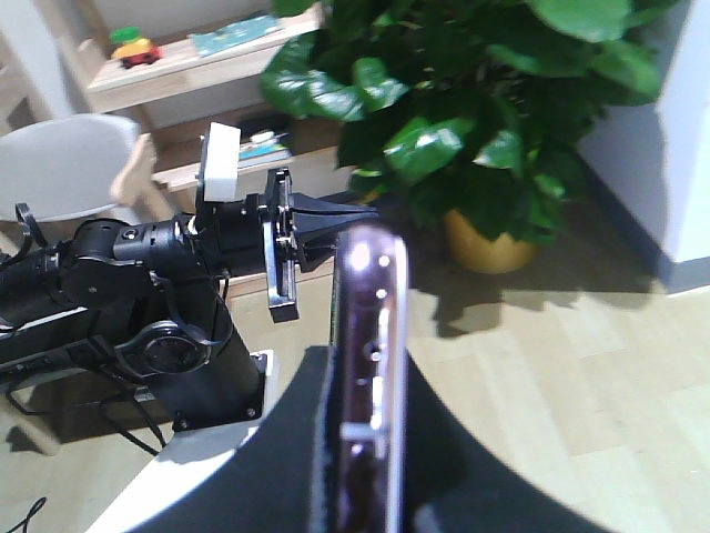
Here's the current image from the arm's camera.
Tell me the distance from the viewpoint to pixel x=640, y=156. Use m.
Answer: 1.51 meters.
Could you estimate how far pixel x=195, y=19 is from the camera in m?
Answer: 1.60 meters.
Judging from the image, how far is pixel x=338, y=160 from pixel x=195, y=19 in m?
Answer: 0.64 meters.
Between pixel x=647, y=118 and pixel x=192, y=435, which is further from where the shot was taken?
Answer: Pixel x=647, y=118.
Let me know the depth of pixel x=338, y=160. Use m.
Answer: 1.41 meters.
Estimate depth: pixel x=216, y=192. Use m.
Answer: 0.39 meters.
